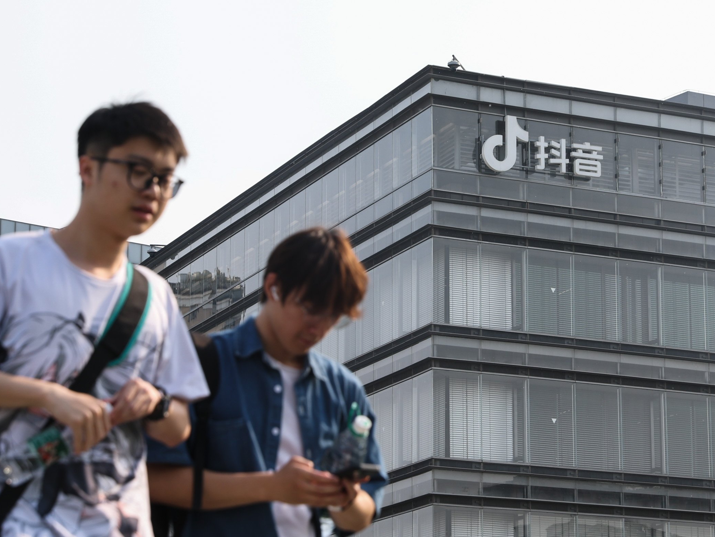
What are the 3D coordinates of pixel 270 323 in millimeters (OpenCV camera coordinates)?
(-260, 165, 4279)

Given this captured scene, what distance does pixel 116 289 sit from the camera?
3.78 meters

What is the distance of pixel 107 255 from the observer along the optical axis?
3.82 meters

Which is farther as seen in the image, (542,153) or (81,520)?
(542,153)

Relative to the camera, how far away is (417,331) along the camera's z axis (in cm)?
3304

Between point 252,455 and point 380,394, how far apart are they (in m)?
30.4

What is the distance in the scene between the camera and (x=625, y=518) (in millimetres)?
32852

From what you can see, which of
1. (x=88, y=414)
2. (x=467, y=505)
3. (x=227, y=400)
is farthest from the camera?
(x=467, y=505)

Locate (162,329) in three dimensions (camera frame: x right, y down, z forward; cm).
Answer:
(-53, 16, 386)

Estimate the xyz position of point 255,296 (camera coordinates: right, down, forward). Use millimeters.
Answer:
(-2833, 788, 40005)

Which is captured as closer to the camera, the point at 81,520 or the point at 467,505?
the point at 81,520

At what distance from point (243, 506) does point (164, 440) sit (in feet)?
1.28

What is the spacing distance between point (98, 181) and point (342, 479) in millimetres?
1039

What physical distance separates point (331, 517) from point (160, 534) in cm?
51

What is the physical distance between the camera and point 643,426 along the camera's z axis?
1332 inches

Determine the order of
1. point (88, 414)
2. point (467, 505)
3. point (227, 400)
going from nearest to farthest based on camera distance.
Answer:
point (88, 414)
point (227, 400)
point (467, 505)

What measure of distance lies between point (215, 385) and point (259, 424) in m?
0.17

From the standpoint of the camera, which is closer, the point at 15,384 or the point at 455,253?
the point at 15,384

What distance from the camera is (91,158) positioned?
383 centimetres

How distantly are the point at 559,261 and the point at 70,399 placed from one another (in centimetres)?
3118

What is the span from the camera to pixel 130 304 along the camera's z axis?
3.76m

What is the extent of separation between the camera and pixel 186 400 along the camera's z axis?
12.7ft

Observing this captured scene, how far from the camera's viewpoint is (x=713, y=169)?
35.7 m
